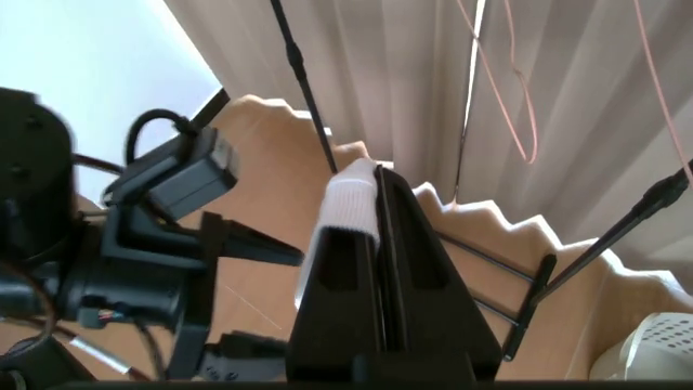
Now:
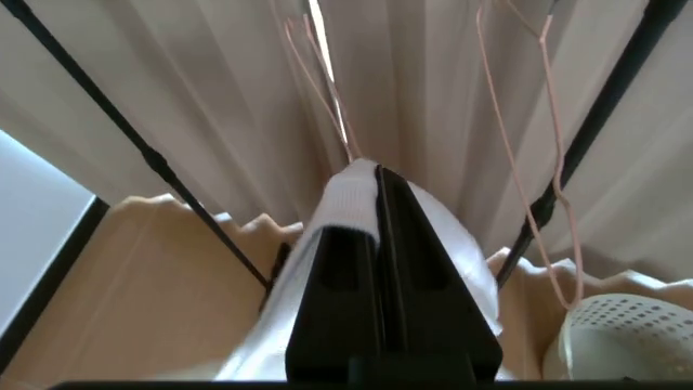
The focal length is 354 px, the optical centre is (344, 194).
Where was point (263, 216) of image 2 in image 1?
[359, 143]
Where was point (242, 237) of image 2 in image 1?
[336, 154]
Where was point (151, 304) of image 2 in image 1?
[246, 191]
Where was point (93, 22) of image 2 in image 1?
out of view
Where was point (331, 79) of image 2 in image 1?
[481, 11]
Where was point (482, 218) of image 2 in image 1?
[585, 200]
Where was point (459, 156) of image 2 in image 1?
[586, 127]
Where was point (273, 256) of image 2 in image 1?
hidden
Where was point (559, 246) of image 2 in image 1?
[664, 253]
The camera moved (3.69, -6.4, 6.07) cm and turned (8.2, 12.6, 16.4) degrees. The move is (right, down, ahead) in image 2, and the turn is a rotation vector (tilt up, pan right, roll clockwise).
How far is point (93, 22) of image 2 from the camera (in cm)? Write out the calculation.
In image 1: out of view, so can't triangulate
Estimated depth ≈ 74.7 cm
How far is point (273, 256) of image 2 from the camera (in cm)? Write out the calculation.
In image 1: hidden, so can't triangulate
Estimated depth ≈ 151.2 cm
